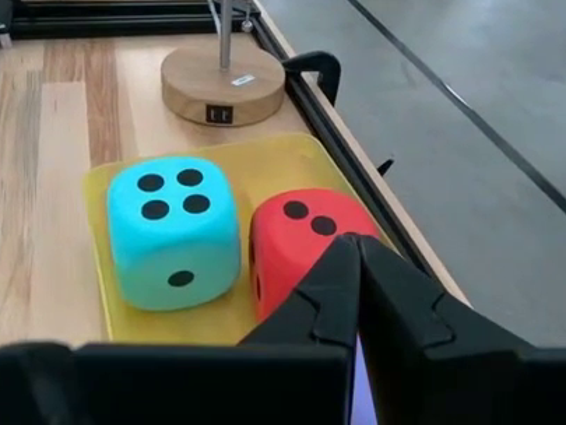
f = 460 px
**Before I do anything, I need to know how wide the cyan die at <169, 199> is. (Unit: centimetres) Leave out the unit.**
7.9

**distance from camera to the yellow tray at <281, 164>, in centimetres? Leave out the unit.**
44.3

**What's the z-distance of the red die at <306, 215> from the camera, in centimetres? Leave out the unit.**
30.2

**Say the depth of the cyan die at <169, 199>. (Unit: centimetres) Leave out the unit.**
29.4

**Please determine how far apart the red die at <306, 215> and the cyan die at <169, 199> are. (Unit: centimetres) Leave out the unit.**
9.0

